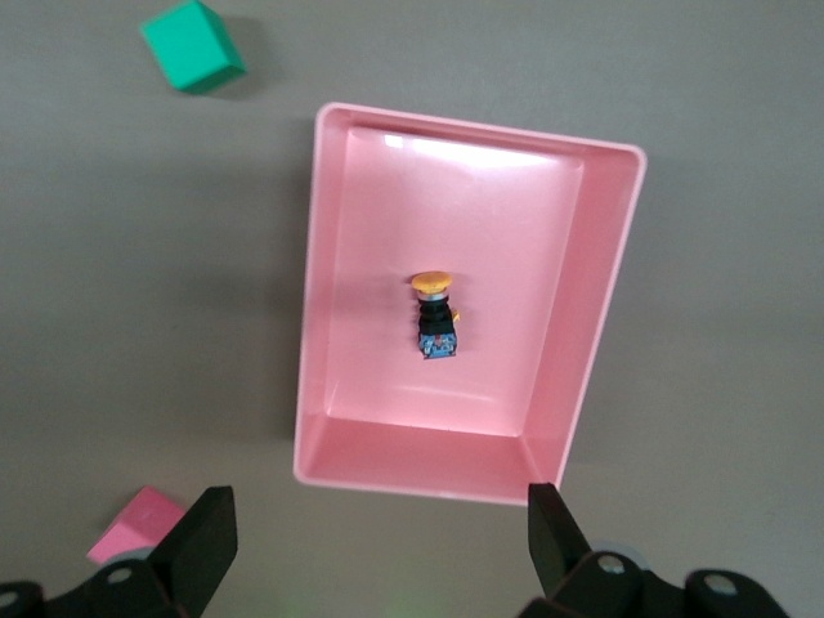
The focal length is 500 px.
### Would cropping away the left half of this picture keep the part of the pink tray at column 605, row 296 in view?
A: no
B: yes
B

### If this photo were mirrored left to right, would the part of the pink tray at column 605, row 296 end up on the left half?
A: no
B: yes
B

